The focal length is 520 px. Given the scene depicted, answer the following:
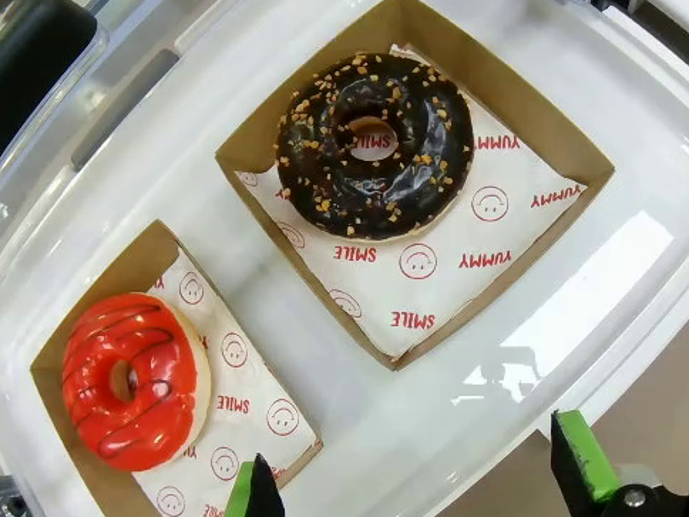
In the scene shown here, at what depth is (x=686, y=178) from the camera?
21.1 cm

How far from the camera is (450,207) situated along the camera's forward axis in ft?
0.788

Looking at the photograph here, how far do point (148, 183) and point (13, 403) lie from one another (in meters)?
0.180

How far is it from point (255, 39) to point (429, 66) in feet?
0.391

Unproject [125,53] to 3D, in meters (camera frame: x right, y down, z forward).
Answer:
(-0.132, -0.124, 0.275)

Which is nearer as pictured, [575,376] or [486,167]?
[575,376]

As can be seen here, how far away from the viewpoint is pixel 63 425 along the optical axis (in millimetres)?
253

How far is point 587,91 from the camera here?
9.11 inches

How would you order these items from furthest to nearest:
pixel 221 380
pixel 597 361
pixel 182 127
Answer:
pixel 182 127 > pixel 221 380 > pixel 597 361

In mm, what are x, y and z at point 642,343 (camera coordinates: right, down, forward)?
(127, 36, 193)

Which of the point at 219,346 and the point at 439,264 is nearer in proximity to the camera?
the point at 439,264

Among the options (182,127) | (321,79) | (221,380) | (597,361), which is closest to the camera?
(597,361)

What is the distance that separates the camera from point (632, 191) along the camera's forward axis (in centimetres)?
22.0

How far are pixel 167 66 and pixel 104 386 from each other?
0.192 metres

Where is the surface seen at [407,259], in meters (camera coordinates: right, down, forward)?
(0.030, 0.001, 0.241)

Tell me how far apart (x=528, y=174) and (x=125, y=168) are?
0.232 metres

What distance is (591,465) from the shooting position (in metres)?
0.095

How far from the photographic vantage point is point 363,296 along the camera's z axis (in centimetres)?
24.1

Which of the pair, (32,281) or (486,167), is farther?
(32,281)

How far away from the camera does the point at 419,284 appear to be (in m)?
0.239

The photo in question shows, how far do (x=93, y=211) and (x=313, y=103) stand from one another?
16.4 cm

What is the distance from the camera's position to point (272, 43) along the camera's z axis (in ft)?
0.937

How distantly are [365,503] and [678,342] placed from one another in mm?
172
